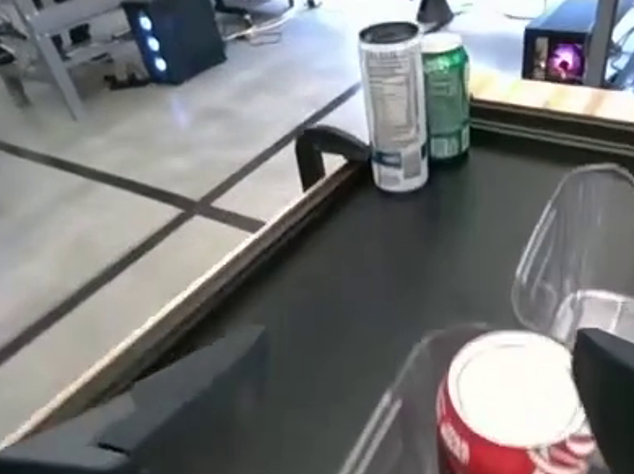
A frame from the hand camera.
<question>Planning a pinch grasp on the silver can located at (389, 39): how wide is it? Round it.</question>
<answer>Something like 5 cm.</answer>
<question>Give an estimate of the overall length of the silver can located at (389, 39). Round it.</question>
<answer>16 cm, roughly.</answer>
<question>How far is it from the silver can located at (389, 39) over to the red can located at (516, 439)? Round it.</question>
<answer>Around 37 cm.</answer>
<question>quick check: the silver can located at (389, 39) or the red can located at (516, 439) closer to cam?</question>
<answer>The red can is the nearer one.</answer>
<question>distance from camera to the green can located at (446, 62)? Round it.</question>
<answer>The depth is 51 cm.</answer>
